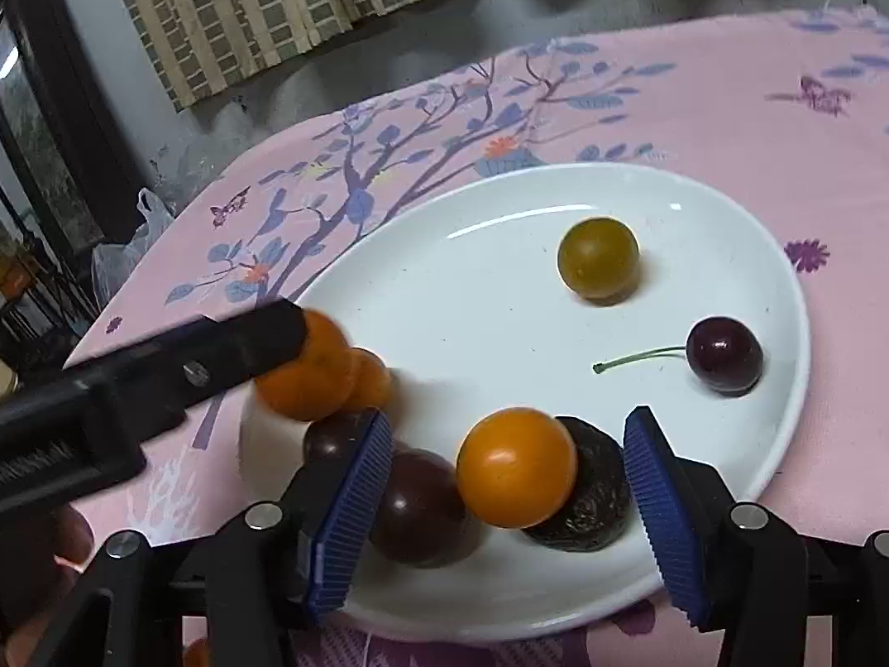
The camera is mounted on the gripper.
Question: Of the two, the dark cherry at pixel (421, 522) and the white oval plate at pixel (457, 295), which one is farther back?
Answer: It's the white oval plate.

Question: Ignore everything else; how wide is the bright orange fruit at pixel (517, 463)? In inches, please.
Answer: That'd be about 1.4 in.

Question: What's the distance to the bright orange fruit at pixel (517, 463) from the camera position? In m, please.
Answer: Somewhere near 0.136 m.

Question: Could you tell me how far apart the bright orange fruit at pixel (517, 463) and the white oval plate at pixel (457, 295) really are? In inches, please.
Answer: I get 6.1 in.

